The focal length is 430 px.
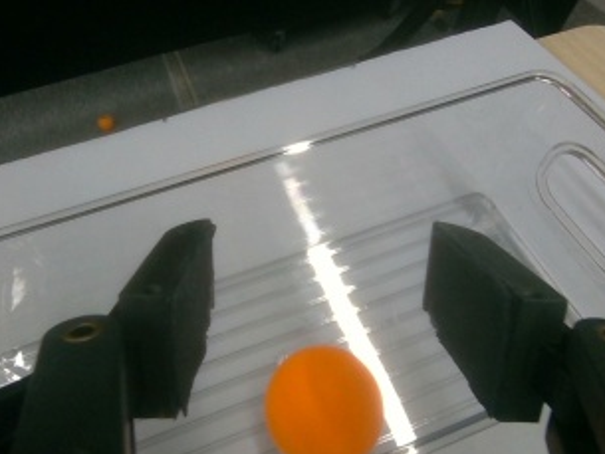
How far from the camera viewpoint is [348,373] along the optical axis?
14.2cm

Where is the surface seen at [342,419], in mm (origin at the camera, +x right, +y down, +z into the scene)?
(12, 61, 137)

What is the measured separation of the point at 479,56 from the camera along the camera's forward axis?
290mm

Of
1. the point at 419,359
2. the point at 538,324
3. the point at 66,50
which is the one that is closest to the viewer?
the point at 538,324

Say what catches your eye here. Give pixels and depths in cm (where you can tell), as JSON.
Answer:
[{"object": "orange ball", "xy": [322, 401], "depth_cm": 13.8}, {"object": "clear tray", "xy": [459, 151]}]

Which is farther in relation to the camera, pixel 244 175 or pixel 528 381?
pixel 244 175

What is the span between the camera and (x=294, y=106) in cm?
26.4

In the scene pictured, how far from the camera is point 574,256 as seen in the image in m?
0.21

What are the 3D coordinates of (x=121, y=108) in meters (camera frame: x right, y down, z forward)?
(-0.502, -0.332, 1.168)

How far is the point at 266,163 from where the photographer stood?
23.2cm

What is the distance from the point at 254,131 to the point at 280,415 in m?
0.16

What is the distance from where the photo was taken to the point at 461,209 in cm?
21.9

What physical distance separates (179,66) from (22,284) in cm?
120.6

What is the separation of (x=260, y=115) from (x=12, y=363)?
0.18m

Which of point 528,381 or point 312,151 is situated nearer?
point 528,381

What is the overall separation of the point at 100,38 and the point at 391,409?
1224 mm

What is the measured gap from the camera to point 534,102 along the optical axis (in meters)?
0.17

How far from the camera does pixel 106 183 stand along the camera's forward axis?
23.1cm
